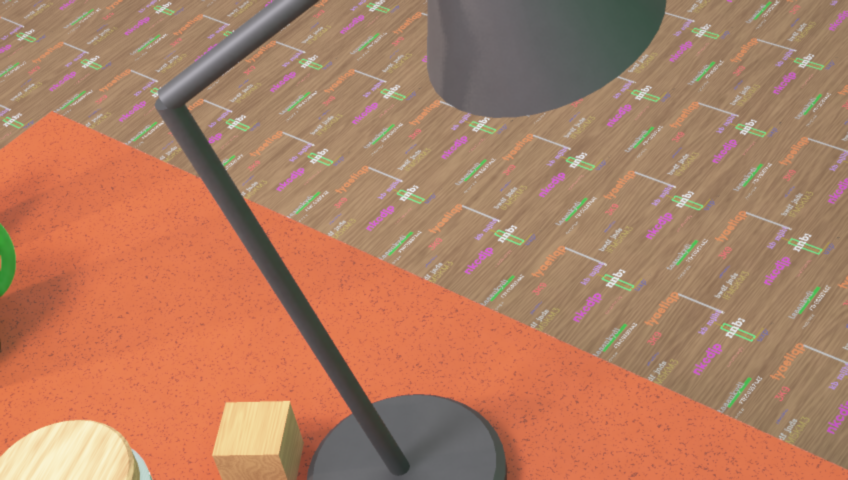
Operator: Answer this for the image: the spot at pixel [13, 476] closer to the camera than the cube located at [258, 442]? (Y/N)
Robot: Y
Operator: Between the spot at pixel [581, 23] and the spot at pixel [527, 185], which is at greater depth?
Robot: the spot at pixel [527, 185]
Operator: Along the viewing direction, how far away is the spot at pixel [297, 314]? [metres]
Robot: about 0.72 m
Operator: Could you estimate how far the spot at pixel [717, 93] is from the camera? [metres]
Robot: about 2.30 m
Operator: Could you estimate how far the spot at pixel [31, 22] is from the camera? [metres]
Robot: about 2.78 m
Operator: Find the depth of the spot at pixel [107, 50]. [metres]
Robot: about 2.66 m
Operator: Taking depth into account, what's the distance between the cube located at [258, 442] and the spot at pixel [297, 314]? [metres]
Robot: about 0.14 m
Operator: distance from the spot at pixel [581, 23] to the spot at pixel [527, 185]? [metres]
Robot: about 1.62 m
